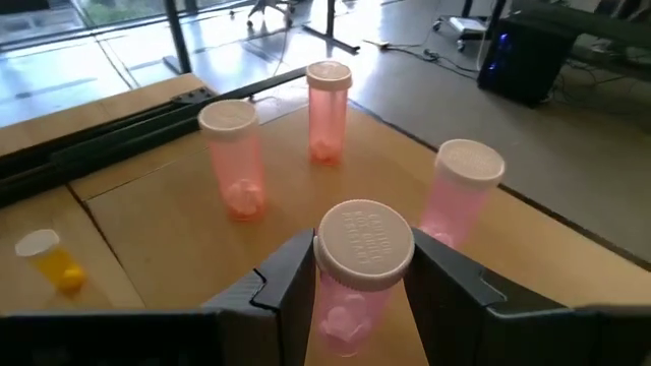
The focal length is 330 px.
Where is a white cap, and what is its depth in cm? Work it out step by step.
Pixel: (364, 235)
Edges: (321, 223), (407, 266)
Span in the image = sqrt((407 - 321)^2 + (266 - 223)^2) = 96 px
Physical span: about 2.5 cm
Depth = focal length * physical span / span in the image = 330 * 2.5 / 96 = 8.6 cm
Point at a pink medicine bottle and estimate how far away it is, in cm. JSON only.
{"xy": [329, 74], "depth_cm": 18.6}
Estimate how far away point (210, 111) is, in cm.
15.1
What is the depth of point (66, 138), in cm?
43.4
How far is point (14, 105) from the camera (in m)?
2.048
